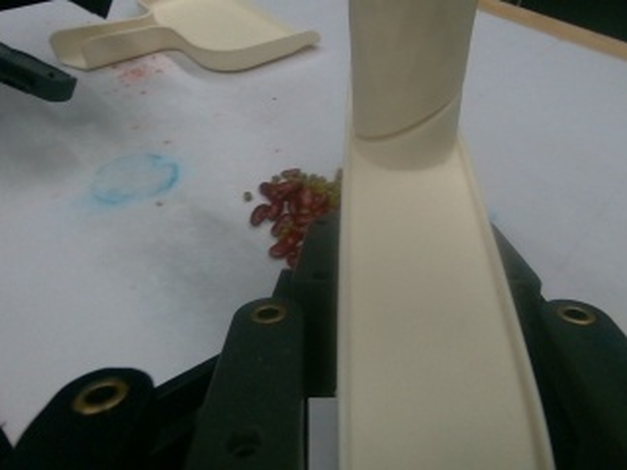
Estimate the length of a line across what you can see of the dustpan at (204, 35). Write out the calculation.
True size ≈ 20.0 cm
Edges: (53, 35), (316, 35)
Size in pixels = 316 − 53 = 263 px
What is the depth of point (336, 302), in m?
0.081
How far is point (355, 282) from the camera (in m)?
0.081
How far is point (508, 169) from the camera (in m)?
0.274
